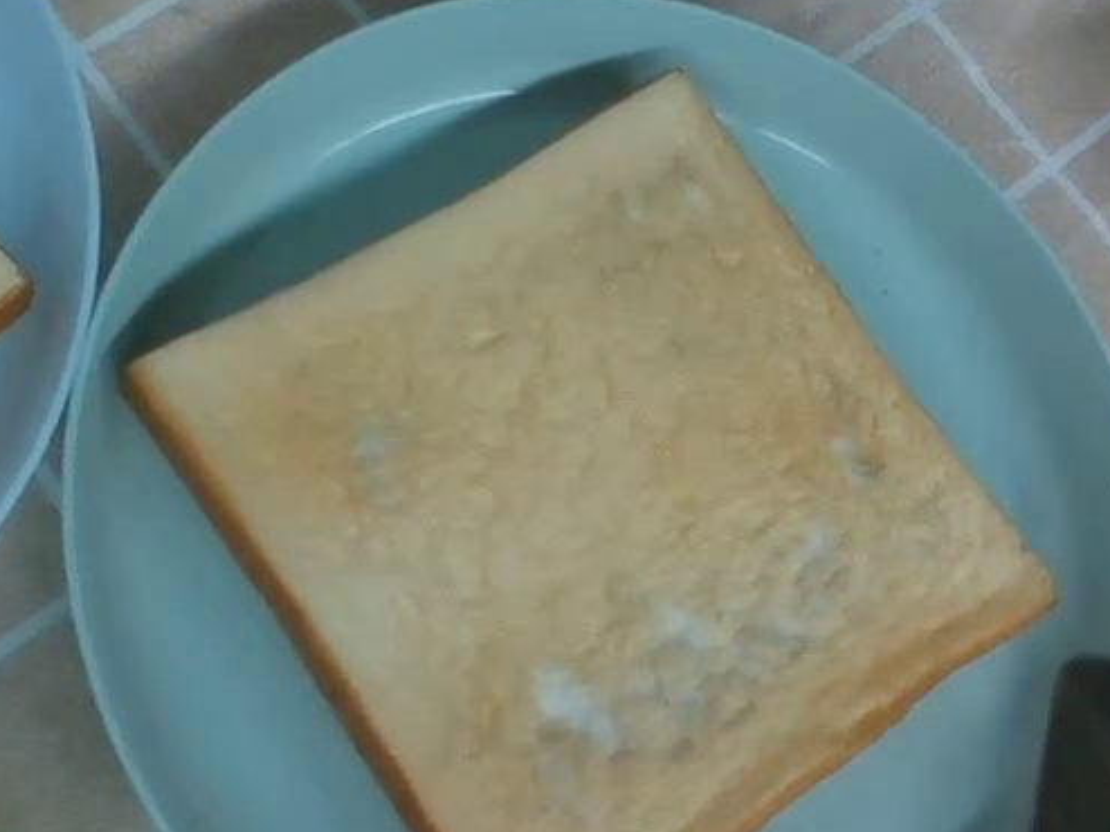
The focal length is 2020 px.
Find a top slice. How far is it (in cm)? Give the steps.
Location: (619, 534)
Endpoints: (422, 221), (788, 801)
Size in the image = sqrt((788 - 422)^2 + (801 - 221)^2) = 686 px
True size ≈ 11.0 cm
Depth = focal length * true size / size in the image = 2020 * 11.0 / 686 = 32.4 cm
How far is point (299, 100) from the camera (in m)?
0.348
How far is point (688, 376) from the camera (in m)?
0.342
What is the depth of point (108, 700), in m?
0.296
